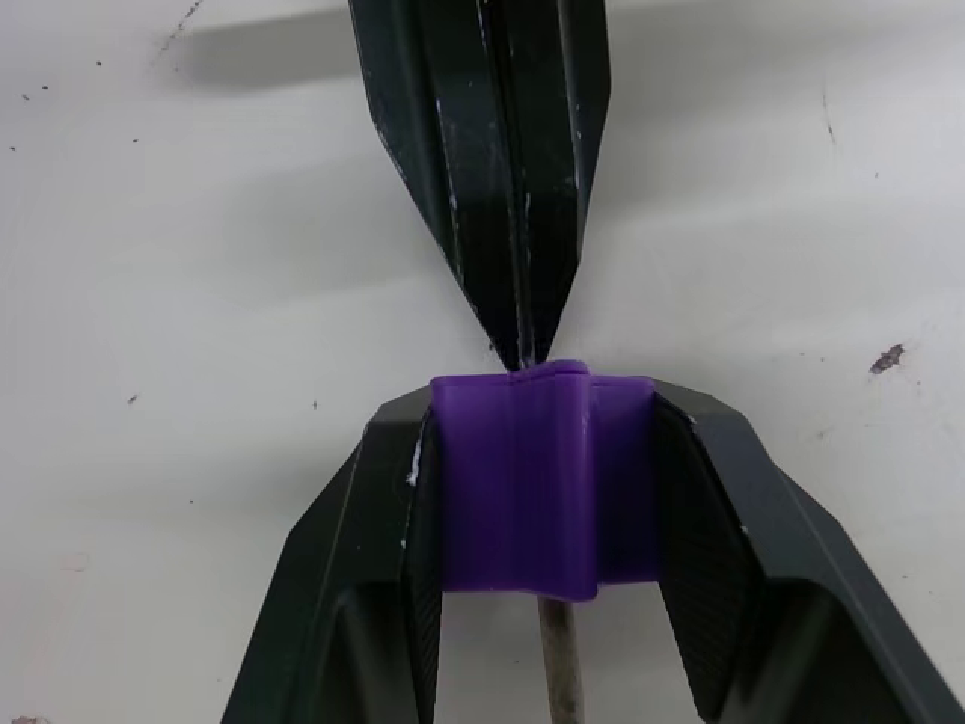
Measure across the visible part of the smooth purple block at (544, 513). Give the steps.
True size ≈ 2.9 cm
Opposite edges: (542, 366), (546, 595)
Size in pixels = √((546 − 542)² + (595 − 366)²) = 229 px
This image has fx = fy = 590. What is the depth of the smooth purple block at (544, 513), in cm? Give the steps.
Distance from the camera = focal length × true size ÷ size in pixels = 590 × 2.9 ÷ 229 = 7.5 cm
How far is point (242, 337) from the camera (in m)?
0.106
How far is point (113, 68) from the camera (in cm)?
11.9
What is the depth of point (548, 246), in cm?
8.3
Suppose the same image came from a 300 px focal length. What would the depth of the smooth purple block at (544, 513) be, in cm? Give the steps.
Distance from the camera = focal length × true size ÷ size in pixels = 300 × 2.9 ÷ 229 = 3.8 cm
